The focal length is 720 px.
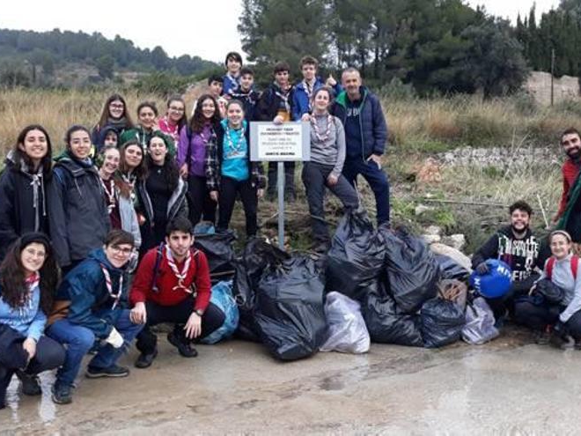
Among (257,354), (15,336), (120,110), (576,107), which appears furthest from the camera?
(576,107)

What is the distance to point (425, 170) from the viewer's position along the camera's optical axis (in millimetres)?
9817

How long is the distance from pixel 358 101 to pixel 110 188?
102 inches

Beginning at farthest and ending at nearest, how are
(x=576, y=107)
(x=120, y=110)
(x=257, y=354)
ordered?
(x=576, y=107) > (x=120, y=110) > (x=257, y=354)

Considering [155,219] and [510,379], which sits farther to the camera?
[155,219]

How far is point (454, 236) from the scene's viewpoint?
7.14m

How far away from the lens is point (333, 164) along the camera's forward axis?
6.45 metres

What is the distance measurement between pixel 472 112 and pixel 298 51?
19.2m

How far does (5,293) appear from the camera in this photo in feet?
13.1

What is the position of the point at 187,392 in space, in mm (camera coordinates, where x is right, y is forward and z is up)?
(-616, 4318, -1038)

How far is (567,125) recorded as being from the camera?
1535 centimetres

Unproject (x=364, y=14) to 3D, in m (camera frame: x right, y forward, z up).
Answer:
(3.68, 36.12, 10.18)

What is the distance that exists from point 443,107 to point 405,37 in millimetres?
19611

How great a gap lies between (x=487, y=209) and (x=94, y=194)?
4675 mm

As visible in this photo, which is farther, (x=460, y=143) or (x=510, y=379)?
(x=460, y=143)

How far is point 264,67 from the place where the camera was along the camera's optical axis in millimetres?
32466

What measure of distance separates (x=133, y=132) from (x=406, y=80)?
29.3 metres

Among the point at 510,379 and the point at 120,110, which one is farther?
the point at 120,110

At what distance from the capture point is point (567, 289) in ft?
17.1

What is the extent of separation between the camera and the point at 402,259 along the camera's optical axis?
5484 mm

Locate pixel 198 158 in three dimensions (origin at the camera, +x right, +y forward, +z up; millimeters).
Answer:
(-779, 6141, 500)

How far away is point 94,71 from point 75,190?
61090mm

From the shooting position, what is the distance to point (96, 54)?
78675 mm
